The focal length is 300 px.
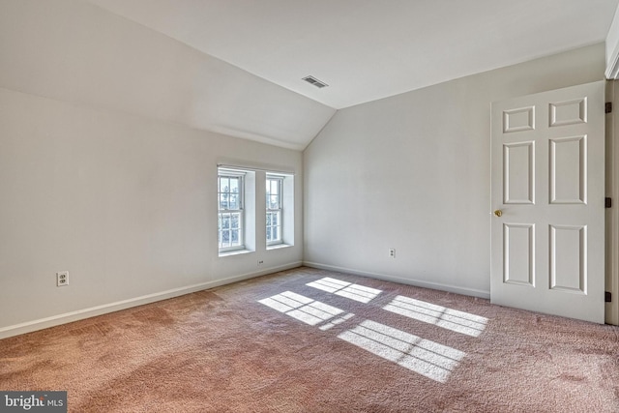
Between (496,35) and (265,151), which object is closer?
(496,35)

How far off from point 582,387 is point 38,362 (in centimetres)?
361

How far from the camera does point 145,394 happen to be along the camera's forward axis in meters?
1.79

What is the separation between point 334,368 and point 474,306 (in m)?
1.97

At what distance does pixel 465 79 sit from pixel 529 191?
1.50 metres

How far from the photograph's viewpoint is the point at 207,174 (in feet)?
13.0

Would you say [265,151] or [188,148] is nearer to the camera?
[188,148]

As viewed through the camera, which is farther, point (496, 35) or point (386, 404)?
point (496, 35)

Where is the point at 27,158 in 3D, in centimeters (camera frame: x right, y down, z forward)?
(-246, -42, 262)

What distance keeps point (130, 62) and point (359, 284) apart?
3.60 meters

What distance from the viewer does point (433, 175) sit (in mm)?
3850

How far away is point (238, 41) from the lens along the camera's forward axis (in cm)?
276

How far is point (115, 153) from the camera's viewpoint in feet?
10.3

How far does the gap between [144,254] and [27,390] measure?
1672mm

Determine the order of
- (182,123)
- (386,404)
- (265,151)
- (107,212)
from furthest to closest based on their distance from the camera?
(265,151)
(182,123)
(107,212)
(386,404)

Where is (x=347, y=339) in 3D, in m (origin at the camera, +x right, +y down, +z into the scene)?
(0.32, 1.10, 2.49)

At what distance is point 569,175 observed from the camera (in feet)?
9.40

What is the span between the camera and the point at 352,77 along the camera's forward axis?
359 centimetres

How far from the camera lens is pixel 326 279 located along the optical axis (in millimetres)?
4391

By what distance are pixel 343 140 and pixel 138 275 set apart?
3.34m

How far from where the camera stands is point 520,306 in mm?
3109

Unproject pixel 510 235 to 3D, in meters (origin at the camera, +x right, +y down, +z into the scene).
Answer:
(2.12, 0.31, 3.17)

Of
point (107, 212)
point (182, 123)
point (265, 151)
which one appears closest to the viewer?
point (107, 212)
